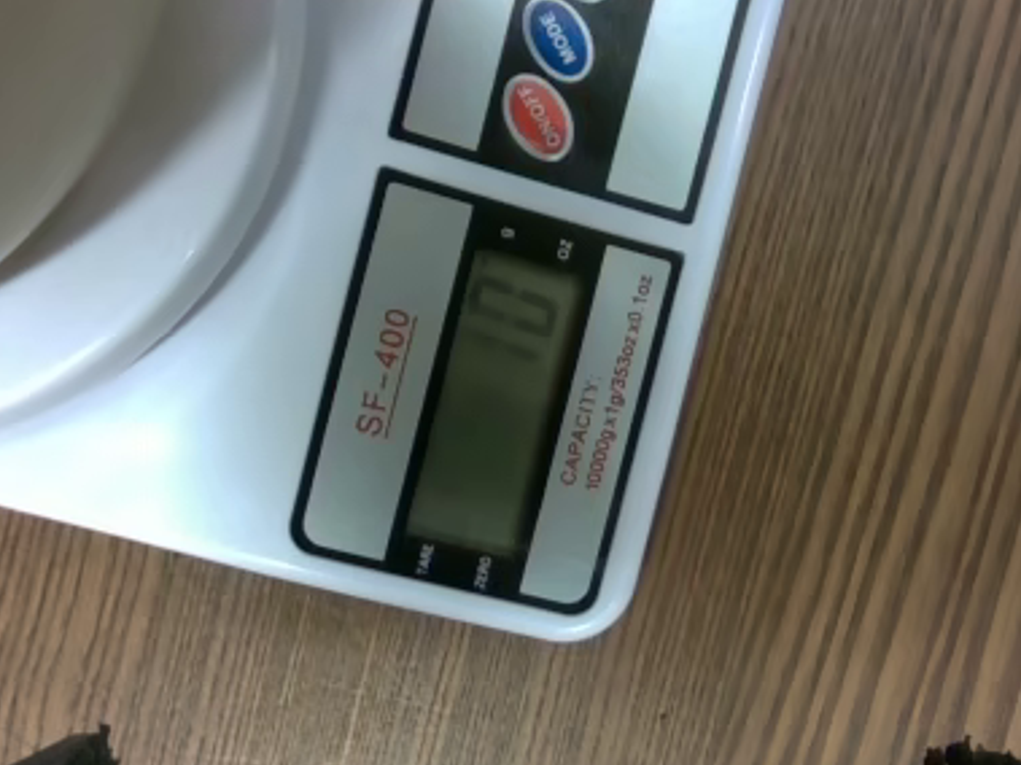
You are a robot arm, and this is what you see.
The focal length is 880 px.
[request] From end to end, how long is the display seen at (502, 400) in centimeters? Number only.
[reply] 5.1
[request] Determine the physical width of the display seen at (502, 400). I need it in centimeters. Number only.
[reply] 2.1
